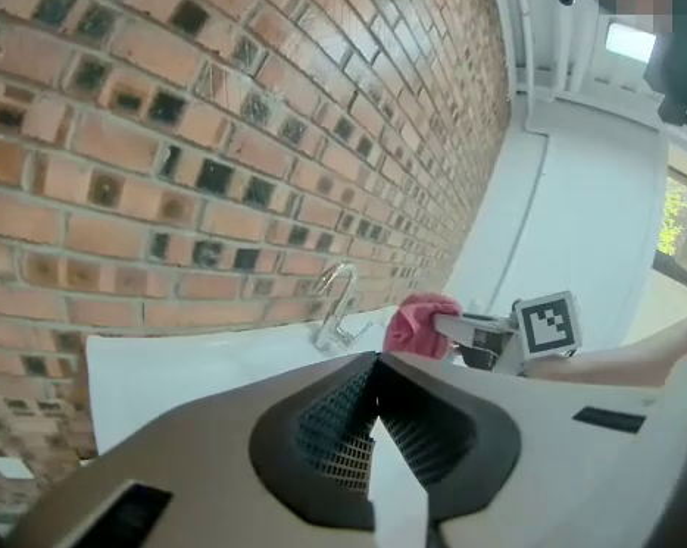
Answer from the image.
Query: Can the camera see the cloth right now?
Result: yes
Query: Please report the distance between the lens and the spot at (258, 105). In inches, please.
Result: around 11 inches
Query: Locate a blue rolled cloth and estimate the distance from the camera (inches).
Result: I'd need a view that shows the blue rolled cloth, and this one doesn't.
